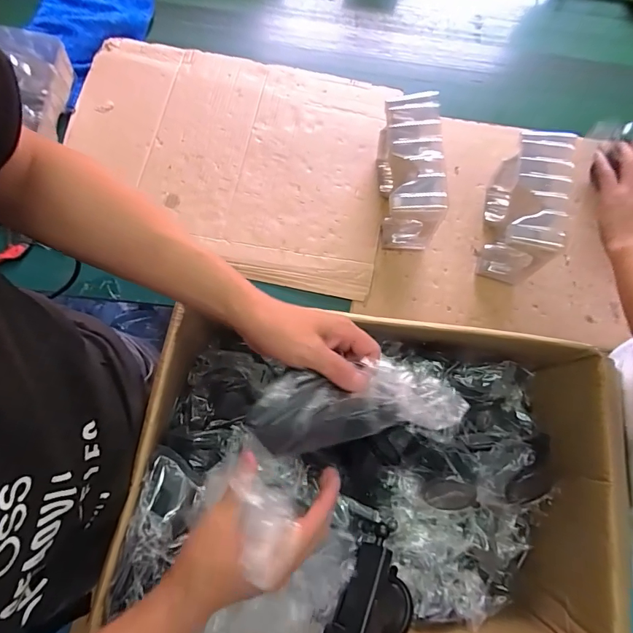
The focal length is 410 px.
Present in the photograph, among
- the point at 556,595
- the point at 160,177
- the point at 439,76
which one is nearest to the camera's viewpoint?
the point at 556,595

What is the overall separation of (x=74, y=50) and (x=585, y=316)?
899mm

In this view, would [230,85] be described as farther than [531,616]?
Yes

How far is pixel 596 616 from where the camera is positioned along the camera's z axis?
0.400 metres

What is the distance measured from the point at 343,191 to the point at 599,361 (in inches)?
16.18

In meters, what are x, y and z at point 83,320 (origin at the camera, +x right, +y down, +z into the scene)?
(-0.252, 0.004, 0.438)

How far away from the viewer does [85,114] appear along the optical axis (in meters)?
0.634

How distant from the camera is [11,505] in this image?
0.248 metres

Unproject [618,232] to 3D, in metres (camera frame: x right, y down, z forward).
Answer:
(0.338, -0.094, 0.454)

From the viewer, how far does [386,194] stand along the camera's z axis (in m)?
0.628

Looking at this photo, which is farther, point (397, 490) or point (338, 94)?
point (338, 94)

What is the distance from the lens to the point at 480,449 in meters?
0.513

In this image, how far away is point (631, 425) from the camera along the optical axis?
20.35 inches

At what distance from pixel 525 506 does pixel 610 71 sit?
29.23 inches

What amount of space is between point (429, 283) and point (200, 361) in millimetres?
353

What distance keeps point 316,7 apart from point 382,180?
1.288 ft

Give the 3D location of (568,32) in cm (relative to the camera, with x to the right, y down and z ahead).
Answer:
(45.2, -51.0, 72.2)

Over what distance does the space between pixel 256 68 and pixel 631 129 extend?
59.9cm

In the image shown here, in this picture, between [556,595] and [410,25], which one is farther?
[410,25]

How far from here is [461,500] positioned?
0.484 m

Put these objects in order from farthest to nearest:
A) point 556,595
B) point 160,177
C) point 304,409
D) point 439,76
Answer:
point 439,76 → point 160,177 → point 556,595 → point 304,409

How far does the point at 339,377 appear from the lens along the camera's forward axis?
33.0 cm

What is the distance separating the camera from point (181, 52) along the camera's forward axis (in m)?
0.666
